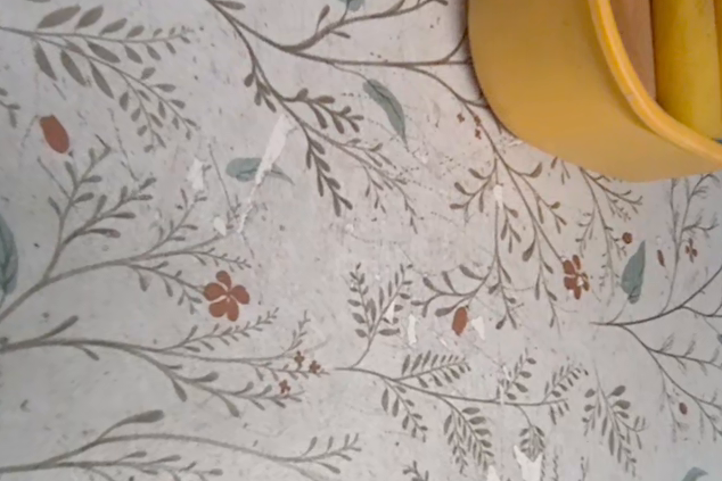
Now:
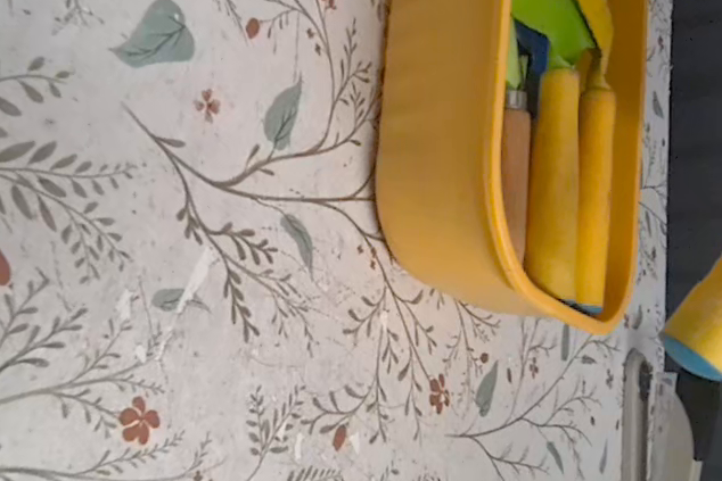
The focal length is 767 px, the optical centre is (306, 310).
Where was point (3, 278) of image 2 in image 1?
[62, 145]
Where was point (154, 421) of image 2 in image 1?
[242, 297]
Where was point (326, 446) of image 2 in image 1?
[444, 330]
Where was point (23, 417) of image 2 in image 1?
[98, 289]
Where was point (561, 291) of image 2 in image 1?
[707, 127]
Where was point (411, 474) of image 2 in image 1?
[551, 365]
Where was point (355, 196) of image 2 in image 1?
[448, 59]
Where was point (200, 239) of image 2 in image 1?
[274, 106]
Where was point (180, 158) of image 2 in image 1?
[241, 21]
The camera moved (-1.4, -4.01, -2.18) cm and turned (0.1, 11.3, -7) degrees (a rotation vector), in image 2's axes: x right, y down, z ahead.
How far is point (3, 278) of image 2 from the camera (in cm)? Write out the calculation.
Match in image 1: (62, 145)
Lens distortion: small, but non-square pixels can throw off triangulation
Depth by eye: about 20.0 cm
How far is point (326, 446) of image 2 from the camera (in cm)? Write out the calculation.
Match in image 1: (444, 330)
Lens distortion: small, but non-square pixels can throw off triangulation
Depth by eye: about 30.1 cm
